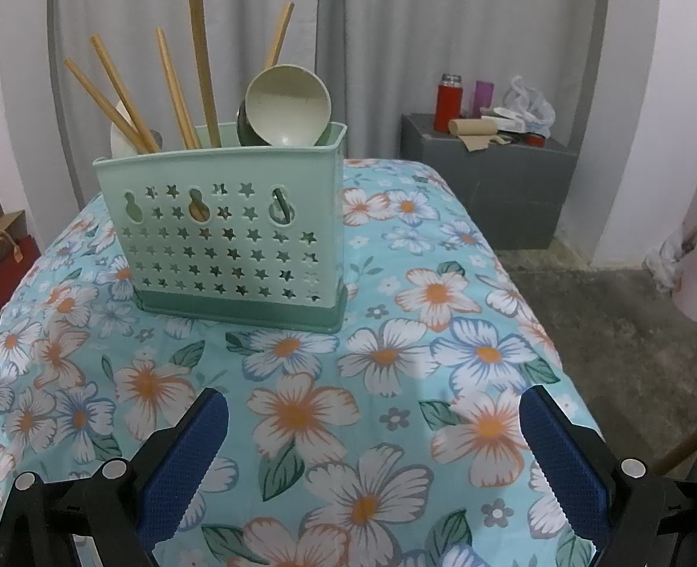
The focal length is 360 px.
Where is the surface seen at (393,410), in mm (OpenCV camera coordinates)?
(27, 78, 212)

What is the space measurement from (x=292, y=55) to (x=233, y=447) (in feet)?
3.53

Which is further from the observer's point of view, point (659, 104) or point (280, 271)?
point (659, 104)

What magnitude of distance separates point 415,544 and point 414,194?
1.181 ft

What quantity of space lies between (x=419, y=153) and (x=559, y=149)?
49.2cm

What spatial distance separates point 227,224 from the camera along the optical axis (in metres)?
0.23

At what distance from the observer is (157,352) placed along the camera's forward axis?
24.5cm

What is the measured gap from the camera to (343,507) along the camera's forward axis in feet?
0.54

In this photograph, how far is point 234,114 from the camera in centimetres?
109.2

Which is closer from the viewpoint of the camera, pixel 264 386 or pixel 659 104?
pixel 264 386

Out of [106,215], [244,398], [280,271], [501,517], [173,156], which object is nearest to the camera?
[501,517]

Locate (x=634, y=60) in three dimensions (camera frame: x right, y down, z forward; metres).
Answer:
(0.900, -0.739, 0.726)

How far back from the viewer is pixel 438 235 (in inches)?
14.06

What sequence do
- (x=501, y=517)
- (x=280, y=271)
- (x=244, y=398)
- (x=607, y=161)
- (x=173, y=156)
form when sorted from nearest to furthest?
(x=501, y=517)
(x=173, y=156)
(x=244, y=398)
(x=280, y=271)
(x=607, y=161)

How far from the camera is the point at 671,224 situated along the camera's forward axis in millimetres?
1036

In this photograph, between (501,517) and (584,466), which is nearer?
(584,466)

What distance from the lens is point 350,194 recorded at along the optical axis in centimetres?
40.2

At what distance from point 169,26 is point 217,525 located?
1.33 metres

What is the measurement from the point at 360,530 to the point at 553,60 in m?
1.54

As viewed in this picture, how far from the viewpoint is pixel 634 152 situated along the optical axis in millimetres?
862

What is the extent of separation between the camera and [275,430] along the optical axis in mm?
203

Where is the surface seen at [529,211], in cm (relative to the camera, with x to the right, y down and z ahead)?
(61.8, -25.4, 112.5)

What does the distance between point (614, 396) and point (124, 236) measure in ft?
3.47
